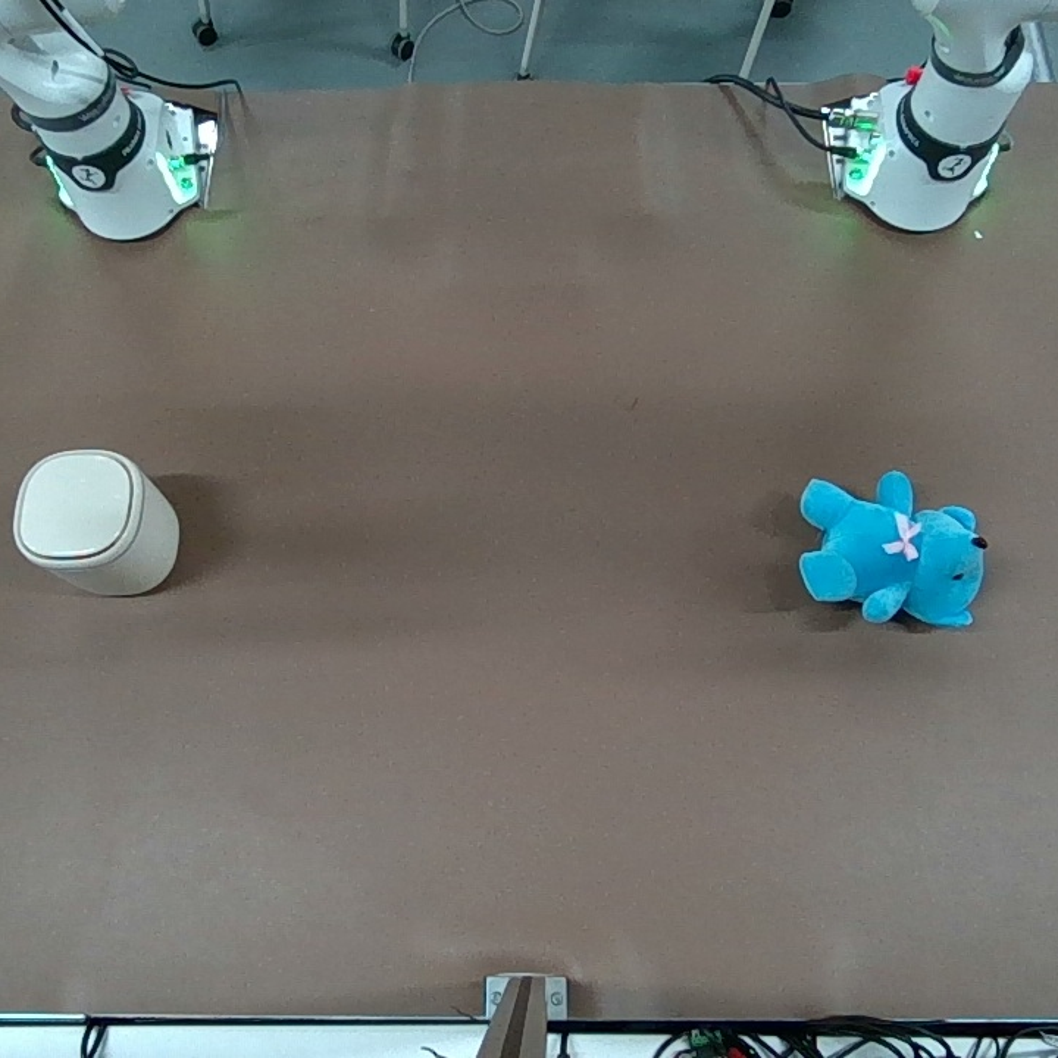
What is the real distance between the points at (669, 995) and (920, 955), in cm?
25.6
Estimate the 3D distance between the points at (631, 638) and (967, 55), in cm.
72.1
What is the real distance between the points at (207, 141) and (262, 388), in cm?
40.7
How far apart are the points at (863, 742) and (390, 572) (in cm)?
55.6
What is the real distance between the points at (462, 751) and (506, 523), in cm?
26.7
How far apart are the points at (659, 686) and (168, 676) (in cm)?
54.8
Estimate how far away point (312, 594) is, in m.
1.118
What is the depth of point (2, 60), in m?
1.024
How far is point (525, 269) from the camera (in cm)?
125.6
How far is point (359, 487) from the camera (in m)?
1.162
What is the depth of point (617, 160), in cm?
131.1
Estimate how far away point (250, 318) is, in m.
1.243
